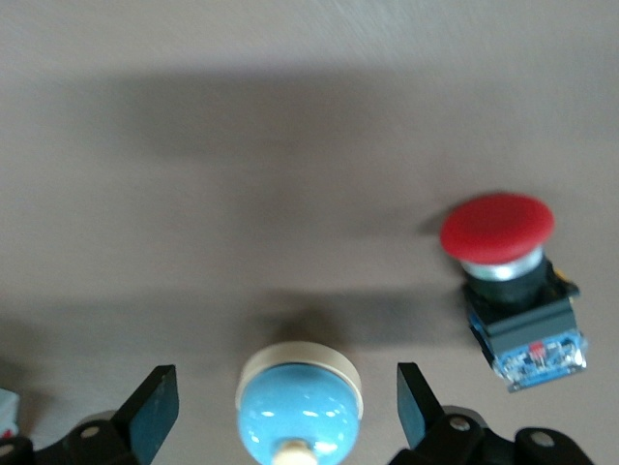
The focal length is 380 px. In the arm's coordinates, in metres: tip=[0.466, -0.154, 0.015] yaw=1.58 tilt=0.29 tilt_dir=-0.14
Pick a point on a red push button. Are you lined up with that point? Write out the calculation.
Red push button: at (509, 282)
Spot straight below the gripper: (291, 336)
Offset right in the picture ~ 0.082 m
Offset up in the picture ~ 0.049 m
Picture right, in the arm's axes = (cos(yaw), sin(yaw)) = (cos(1.58), sin(1.58)) = (-0.009, 1.000)
Picture up, in the arm's axes = (-sin(yaw), cos(yaw)) = (-1.000, -0.009)
Move = offset right * picture right + offset up * picture up = 0.082 * (-0.009, 1.000) + 0.049 * (-1.000, -0.009) = (-0.050, 0.082) m
Goal = tip + move = (0.466, -0.154) + (-0.050, 0.082) = (0.416, -0.072) m
Distance to move = sqrt((-0.050)**2 + 0.082**2) = 0.096 m
Lined up (within 0.02 m)? 0.096 >= 0.02, so no
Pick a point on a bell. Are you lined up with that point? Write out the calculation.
Bell: at (299, 412)
Spot straight below the gripper: (291, 336)
Offset right in the picture ~ 0.005 m
Offset up in the picture ~ -0.018 m
Picture right, in the arm's axes = (cos(yaw), sin(yaw)) = (cos(1.58), sin(1.58)) = (-0.009, 1.000)
Picture up, in the arm's axes = (-sin(yaw), cos(yaw)) = (-1.000, -0.009)
Move = offset right * picture right + offset up * picture up = 0.005 * (-0.009, 1.000) + (-0.018) * (-1.000, -0.009) = (0.018, 0.005) m
Goal = tip + move = (0.466, -0.154) + (0.018, 0.005) = (0.484, -0.149) m
Distance to move = sqrt(0.018**2 + 0.005**2) = 0.019 m
Lined up (within 0.02 m)? 0.019 < 0.02, so yes
